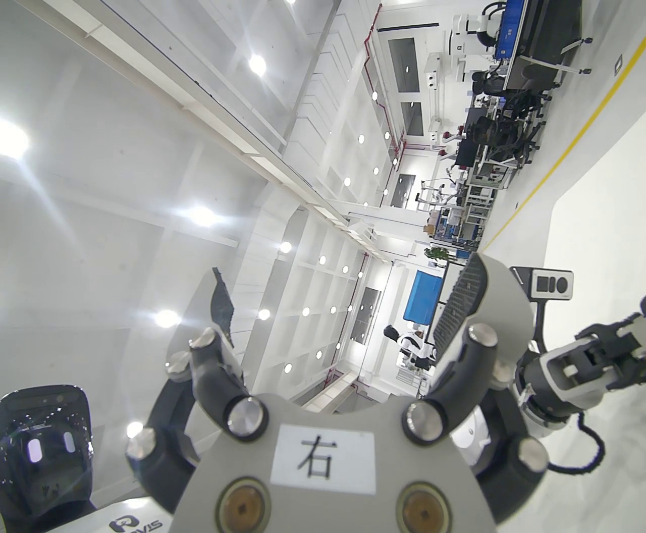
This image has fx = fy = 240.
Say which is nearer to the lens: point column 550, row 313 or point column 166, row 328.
point column 550, row 313
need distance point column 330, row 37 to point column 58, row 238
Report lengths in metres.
approximately 5.38 metres
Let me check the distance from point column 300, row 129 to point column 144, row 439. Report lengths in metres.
approximately 5.05 metres
